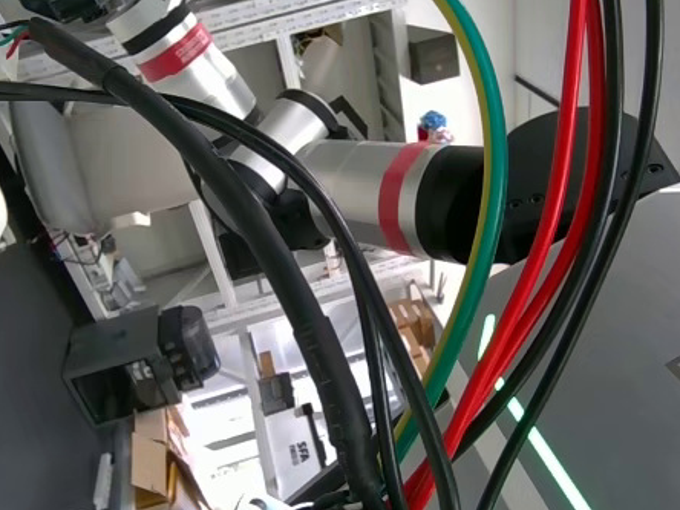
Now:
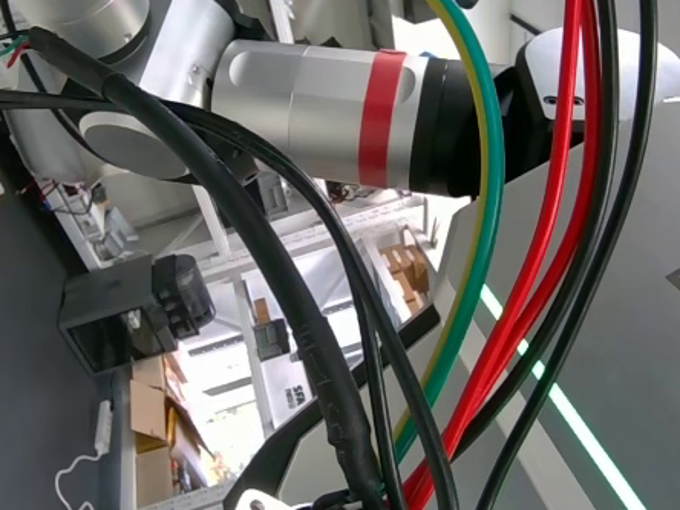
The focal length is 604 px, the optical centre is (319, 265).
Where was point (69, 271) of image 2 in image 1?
[76, 321]
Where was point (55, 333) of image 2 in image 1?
[59, 383]
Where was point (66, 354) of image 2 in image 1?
[69, 405]
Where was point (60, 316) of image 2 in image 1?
[64, 366]
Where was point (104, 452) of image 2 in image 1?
[103, 507]
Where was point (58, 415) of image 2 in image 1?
[58, 468]
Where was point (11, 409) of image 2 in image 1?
[11, 461]
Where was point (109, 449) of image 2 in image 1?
[108, 504]
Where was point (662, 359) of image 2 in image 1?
[660, 439]
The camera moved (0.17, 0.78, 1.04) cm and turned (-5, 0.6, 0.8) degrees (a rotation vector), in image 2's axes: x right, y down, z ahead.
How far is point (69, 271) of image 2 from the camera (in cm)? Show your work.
Match in image 1: (76, 321)
Lens distortion: small
With the camera's turn undone = (76, 321) rotated by (5, -0.6, -0.8) degrees = (70, 272)
Disparity in x = 70 − 69 = 1 px, too small to triangulate
Depth by eye ≈ 291.7 cm
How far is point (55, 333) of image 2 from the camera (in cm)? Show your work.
Match in image 1: (59, 383)
Lens distortion: small
With the camera's turn undone = (59, 383) rotated by (5, -0.6, -0.8) degrees = (56, 333)
Disparity in x = 56 − 55 = 1 px, too small to triangulate
Depth by eye ≈ 258.6 cm
